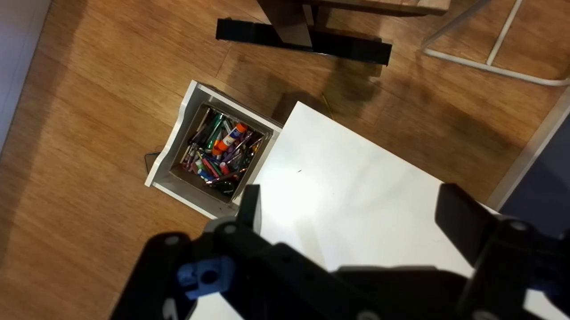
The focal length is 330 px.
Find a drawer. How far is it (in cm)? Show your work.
Position in the image: (163, 179)
Opposite edges: (186, 204), (238, 103)
Apparent size = sqrt((238 - 186)**2 + (204 - 103)**2) = 114 px
Real size ~ 32.3 cm
Depth = focal length * real size / apparent size = 330 * 32.3 / 114 = 93.5 cm
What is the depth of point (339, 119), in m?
1.29
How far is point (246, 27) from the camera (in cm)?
116.4
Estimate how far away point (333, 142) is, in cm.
57.0
